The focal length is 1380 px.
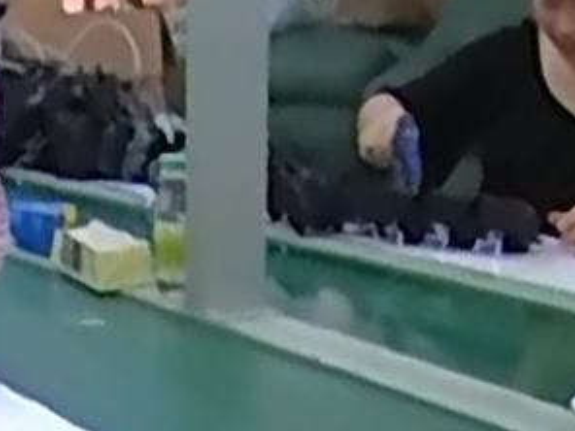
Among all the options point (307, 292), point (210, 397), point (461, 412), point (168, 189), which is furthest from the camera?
point (307, 292)

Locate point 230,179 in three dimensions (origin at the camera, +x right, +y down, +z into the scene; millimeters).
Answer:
(-65, -41, 1562)

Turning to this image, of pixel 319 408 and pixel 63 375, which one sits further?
pixel 63 375

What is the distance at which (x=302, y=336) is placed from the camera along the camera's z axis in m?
1.42

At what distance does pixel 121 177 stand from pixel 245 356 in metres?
1.21

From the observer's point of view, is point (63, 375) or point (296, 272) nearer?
point (63, 375)

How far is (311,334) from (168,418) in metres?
0.23

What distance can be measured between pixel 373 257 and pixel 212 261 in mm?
391

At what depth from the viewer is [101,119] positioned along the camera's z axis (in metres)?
2.80

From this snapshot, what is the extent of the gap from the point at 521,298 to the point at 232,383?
1.203 ft

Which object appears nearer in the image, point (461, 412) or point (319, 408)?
point (461, 412)

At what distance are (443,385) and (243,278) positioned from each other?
1.229 ft

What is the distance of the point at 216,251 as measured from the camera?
1551 millimetres

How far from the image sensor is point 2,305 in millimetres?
1763

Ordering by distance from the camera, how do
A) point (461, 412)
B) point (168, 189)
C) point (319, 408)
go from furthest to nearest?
point (168, 189), point (319, 408), point (461, 412)

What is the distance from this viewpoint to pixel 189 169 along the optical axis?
158.9cm

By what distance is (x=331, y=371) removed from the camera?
4.375 feet

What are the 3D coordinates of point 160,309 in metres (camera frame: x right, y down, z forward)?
(-0.147, 0.109, 1.599)

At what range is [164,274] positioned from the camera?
1.62 meters

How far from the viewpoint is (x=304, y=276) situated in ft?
6.61

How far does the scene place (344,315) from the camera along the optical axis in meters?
1.92

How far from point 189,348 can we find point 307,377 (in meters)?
0.22

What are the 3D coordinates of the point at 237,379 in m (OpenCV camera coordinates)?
(-0.052, 0.174, 1.466)
